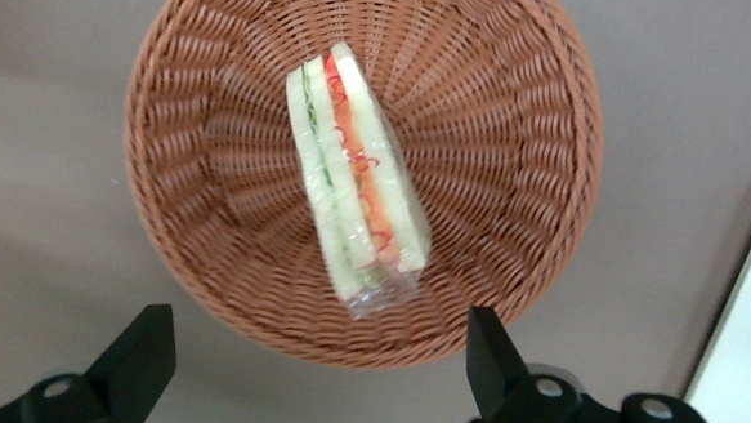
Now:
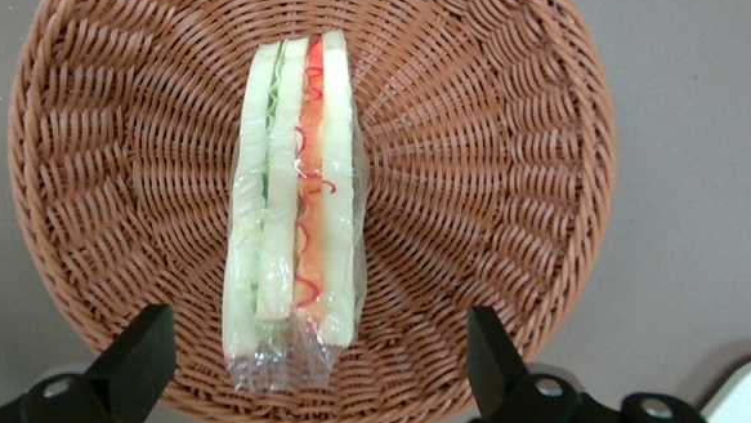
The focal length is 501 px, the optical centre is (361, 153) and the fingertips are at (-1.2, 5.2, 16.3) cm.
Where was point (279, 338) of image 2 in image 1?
[372, 276]
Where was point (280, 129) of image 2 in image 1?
[324, 132]
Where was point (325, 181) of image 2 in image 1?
[369, 158]
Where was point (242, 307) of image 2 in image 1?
[341, 264]
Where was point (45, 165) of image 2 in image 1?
[157, 183]
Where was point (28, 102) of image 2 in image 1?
[137, 138]
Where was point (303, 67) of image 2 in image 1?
[325, 79]
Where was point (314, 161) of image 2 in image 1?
[357, 147]
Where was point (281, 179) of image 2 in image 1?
[337, 168]
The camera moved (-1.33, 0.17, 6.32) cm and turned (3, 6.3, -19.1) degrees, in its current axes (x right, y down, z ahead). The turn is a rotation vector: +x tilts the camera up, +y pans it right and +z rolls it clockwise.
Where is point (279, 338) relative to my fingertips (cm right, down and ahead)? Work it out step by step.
Match in image 1: (372, 276)
Lens distortion: small
Without the rotation = (372, 276) rotated by (-3, -6.3, 19.1) degrees = (271, 292)
Parallax in y = 292 − 338 = -46 px
Pixels from centre = 292 − 153 = 139 px
Depth = (focal length × move down − pixels from centre × move ahead) / parallax = (501 × 0.17 − 139 × 6.32) / (-46) = (85.17 − 878.48) / (-46) = -793.31 / (-46) = 17.2 cm
Right of the camera = (x − centre x) × depth / focal length = (279 − 361) × 17.2 / 501 = -2.8 cm
Down from the camera = (y − centre y) × depth / focal length = (338 − 153) × 17.2 / 501 = 6.4 cm
Offset = (right, down, depth) − fingertips = (-2.8, 6.4, 17.2) − (-1.2, 5.2, 16.3) = (-1.6, 1.2, 0.9) cm
Would the fingertips close on that exact spot? maybe
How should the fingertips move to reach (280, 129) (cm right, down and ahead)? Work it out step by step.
Match in image 1: (324, 132)
Lens distortion: small
Without the rotation = (324, 132) rotated by (-3, -6.3, 19.1) degrees = (274, 137)
Parallax in y = 137 − 129 = 8 px, too small to triangulate
Estimated depth ≈ 21.5 cm
Right of the camera = (x − centre x) × depth / focal length = (280 − 361) × 21.5 / 501 = -3.5 cm
Down from the camera = (y − centre y) × depth / focal length = (129 − 153) × 21.5 / 501 = -1.0 cm
Offset = (right, down, depth) − fingertips = (-3.5, -1.0, 21.5) − (-1.2, 5.2, 16.3) = (-2.3, -6.2, 5.2) cm
Would the fingertips close on that exact spot? no
